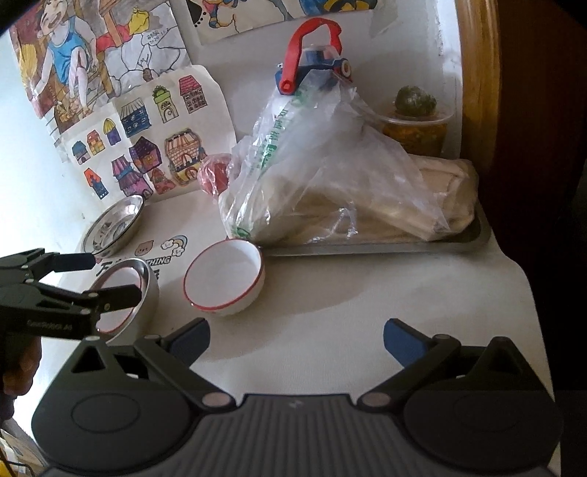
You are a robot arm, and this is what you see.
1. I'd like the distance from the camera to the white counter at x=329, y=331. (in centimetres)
23.6 cm
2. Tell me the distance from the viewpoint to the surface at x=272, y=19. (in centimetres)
27.6 cm
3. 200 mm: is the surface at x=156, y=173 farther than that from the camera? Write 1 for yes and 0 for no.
1
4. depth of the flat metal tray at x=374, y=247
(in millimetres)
265 mm
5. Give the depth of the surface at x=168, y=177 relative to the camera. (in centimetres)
45.8 cm
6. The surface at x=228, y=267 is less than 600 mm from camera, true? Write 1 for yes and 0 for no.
1
